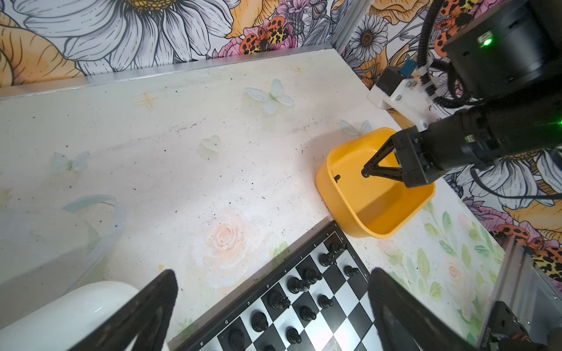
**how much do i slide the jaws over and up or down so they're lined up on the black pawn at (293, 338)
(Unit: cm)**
Right 2.6cm; down 20.3cm

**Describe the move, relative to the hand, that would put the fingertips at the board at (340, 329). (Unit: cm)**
Right 9.6cm; down 22.8cm; forward 9.2cm

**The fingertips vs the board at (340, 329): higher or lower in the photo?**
Higher

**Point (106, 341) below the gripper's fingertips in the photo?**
Yes

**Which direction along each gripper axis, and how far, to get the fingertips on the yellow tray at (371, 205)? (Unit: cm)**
Right 20.9cm; down 16.1cm; forward 27.3cm

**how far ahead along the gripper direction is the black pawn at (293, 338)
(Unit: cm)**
7.2cm

